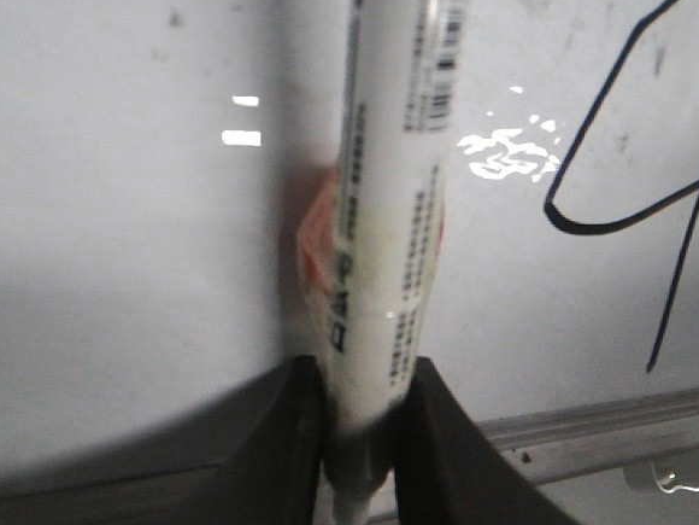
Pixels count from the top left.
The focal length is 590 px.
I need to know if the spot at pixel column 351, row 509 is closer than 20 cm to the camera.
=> Yes
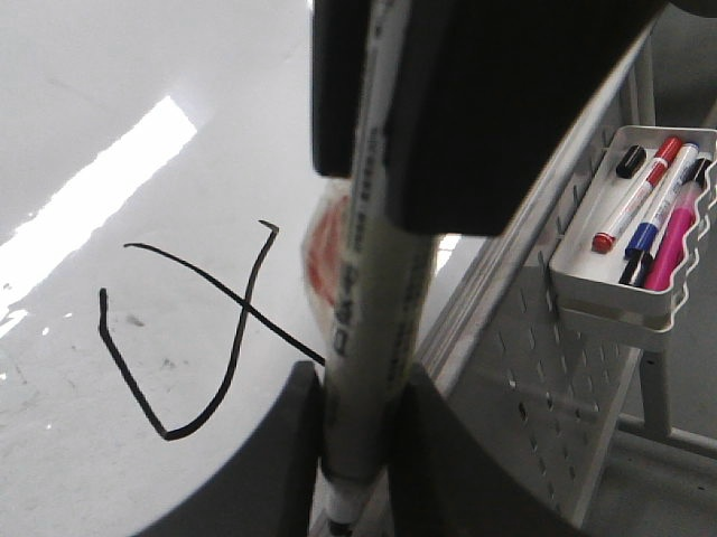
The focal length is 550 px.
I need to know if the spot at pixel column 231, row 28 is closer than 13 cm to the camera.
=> No
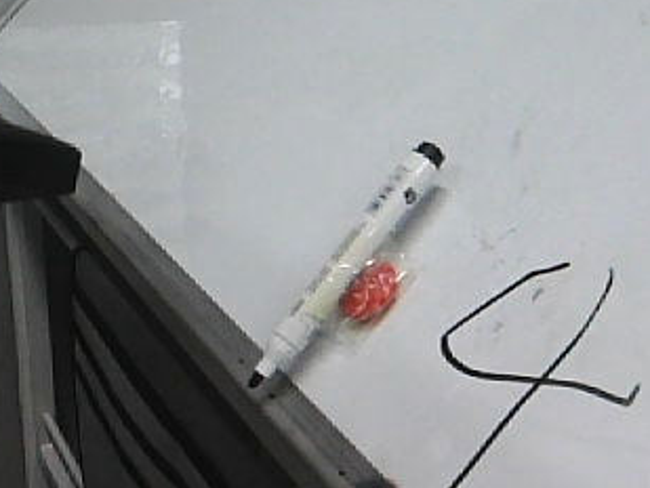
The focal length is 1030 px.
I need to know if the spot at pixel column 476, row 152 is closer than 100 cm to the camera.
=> Yes
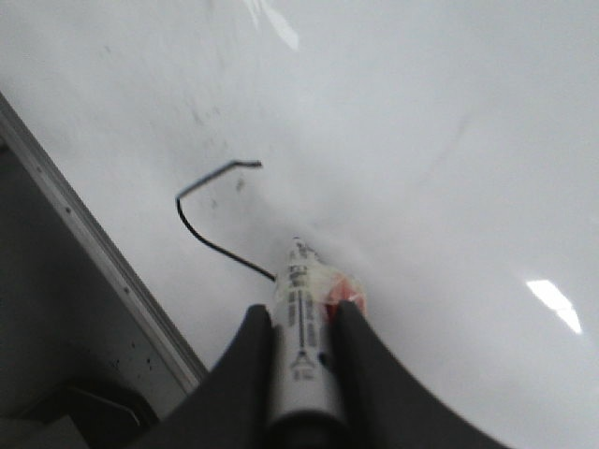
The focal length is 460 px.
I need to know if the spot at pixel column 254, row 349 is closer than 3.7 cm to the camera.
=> No
